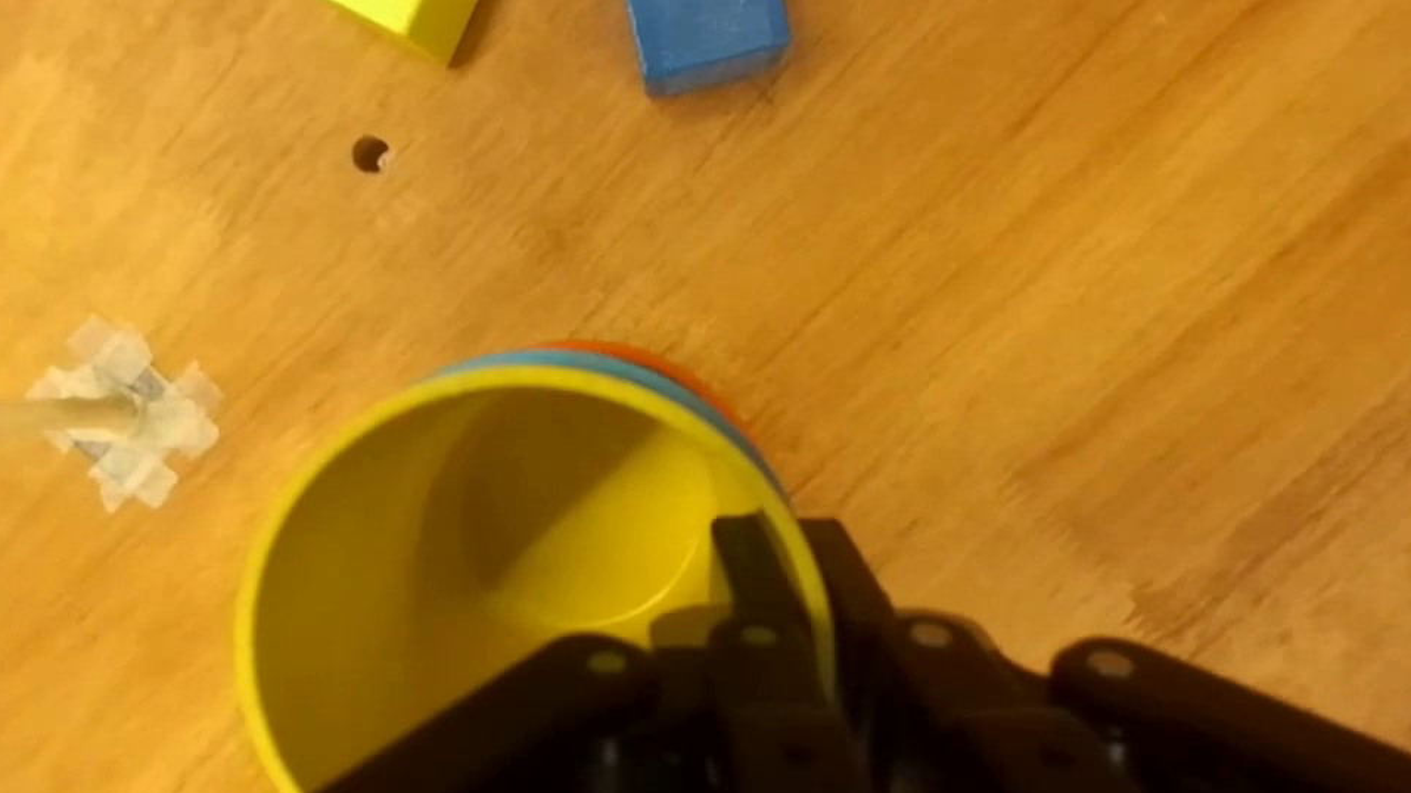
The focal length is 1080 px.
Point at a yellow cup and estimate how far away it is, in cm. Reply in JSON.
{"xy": [356, 594], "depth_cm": 18.4}
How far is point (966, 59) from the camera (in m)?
0.266
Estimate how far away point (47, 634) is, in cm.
31.7
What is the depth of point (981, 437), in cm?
28.2
